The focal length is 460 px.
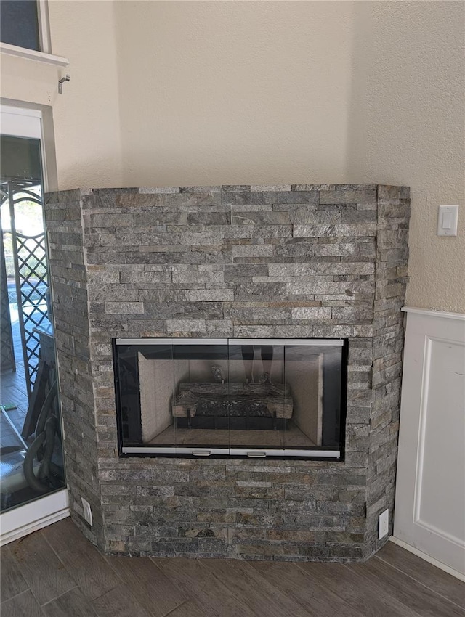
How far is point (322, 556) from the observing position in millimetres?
1995

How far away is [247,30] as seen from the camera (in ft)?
7.02

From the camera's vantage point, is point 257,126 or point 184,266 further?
point 257,126

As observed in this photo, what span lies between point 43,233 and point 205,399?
3.56 ft

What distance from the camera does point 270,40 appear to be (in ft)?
6.97

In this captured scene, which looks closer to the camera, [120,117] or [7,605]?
[7,605]

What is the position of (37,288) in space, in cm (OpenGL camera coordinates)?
(-93, 10, -220)

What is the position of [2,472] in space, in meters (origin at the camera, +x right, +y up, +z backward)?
(-1.10, -0.79, -2.21)

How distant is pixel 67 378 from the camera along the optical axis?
2.15m

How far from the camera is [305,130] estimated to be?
2.14 m

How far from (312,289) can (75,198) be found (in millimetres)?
1001

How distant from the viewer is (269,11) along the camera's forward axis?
82.7 inches

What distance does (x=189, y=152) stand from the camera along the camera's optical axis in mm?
2281

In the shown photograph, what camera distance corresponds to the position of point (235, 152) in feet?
7.32

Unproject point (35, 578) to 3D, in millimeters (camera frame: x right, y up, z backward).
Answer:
(-831, -1141, -1952)

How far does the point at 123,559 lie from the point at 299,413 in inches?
39.9

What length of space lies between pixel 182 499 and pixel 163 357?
63 centimetres

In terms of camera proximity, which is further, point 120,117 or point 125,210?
point 120,117

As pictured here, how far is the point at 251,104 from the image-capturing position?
219cm

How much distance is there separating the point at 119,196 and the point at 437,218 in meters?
1.25

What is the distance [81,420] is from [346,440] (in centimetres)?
118
